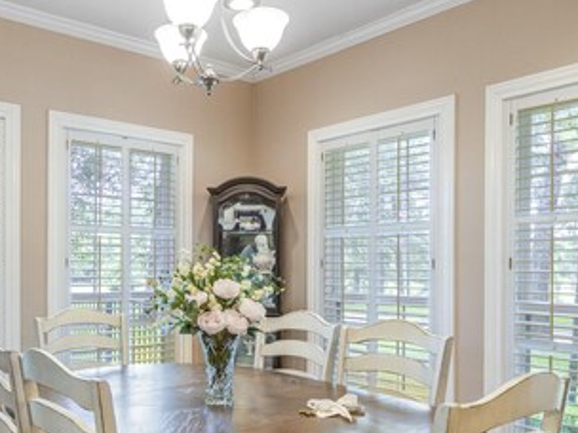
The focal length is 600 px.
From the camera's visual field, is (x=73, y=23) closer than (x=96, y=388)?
No

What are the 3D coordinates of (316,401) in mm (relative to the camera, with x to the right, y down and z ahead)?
(90, 638, 2020)

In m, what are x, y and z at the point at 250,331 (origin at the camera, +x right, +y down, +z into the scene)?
(-0.14, 0.41, 2.07)

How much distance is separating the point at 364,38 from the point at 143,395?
2.76 meters

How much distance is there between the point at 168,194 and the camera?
4093 millimetres

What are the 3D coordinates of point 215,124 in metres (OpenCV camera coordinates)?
(-0.56, -0.67, 4.45)

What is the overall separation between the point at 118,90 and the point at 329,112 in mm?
1404

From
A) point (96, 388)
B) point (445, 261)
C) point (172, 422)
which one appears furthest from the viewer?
point (445, 261)

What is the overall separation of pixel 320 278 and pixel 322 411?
220 centimetres

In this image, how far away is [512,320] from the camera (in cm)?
321

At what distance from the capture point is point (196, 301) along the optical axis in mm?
1969

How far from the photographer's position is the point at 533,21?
10.8 ft

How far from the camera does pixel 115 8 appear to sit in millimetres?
3477

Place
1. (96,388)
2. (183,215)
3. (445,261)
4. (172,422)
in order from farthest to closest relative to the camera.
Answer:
(183,215) → (445,261) → (172,422) → (96,388)

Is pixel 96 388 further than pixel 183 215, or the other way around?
pixel 183 215

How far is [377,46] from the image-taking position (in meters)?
3.95

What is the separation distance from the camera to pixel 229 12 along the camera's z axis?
3.58m

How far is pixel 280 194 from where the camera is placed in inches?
171

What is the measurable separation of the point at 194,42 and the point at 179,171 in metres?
2.05

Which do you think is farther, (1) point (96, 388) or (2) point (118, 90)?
(2) point (118, 90)

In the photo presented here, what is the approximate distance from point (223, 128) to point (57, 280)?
173 cm

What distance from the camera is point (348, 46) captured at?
4.10m

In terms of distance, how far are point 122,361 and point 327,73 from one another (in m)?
2.40
